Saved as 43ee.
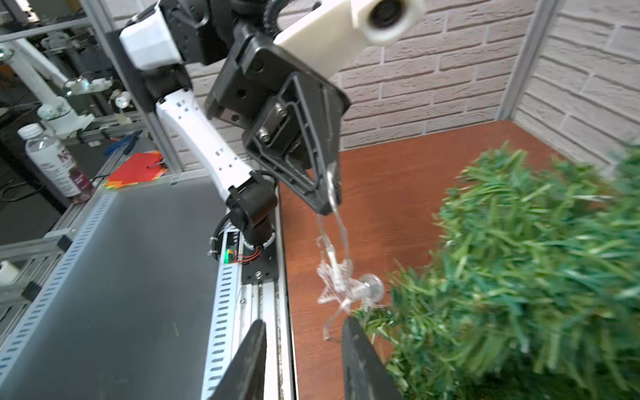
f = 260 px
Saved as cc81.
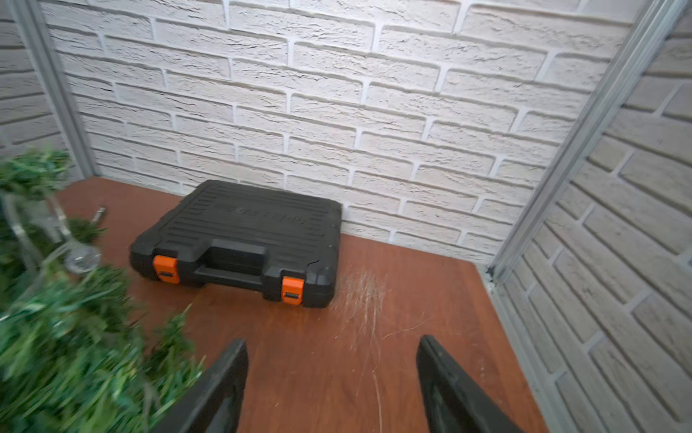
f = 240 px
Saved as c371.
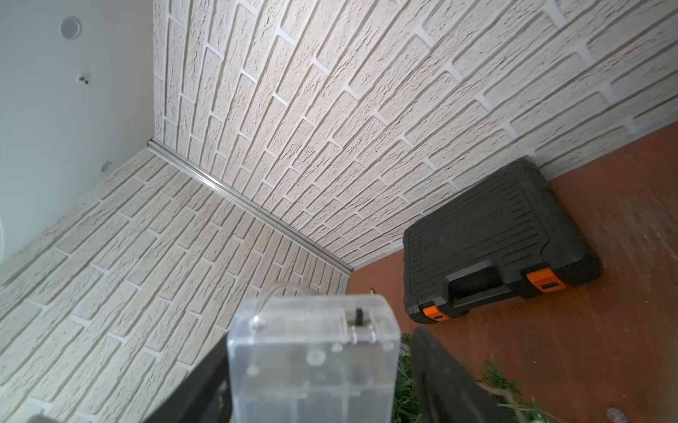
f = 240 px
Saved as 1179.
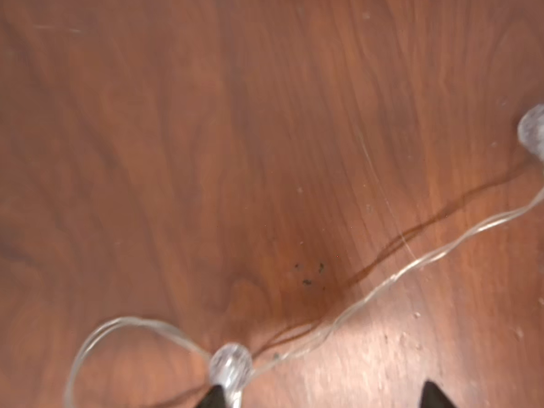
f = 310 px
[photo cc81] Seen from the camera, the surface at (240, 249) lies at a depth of 17.2 inches.
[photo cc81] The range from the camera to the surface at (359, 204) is 24.8 inches.
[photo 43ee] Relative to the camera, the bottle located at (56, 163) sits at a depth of 26.7 inches.
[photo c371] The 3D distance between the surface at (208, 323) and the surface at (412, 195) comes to 28.8 inches.
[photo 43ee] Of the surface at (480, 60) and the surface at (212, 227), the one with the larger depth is the surface at (480, 60).
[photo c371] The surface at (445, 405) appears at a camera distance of 2.8 inches.
